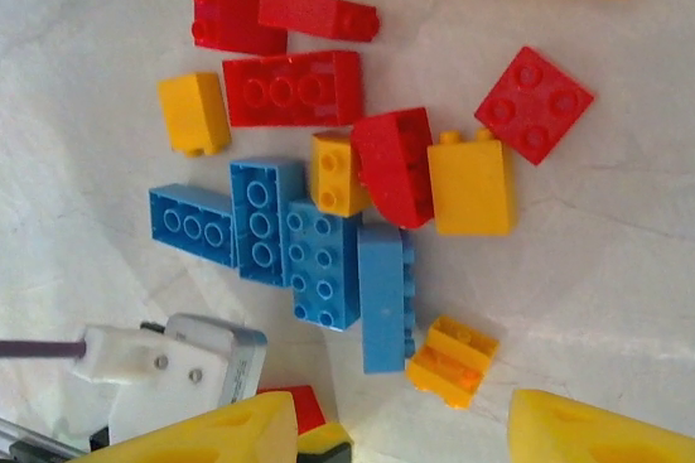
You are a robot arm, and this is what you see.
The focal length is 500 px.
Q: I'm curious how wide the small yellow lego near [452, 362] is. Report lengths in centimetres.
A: 3 centimetres
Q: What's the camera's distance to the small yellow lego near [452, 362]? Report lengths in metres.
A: Around 0.23 metres.
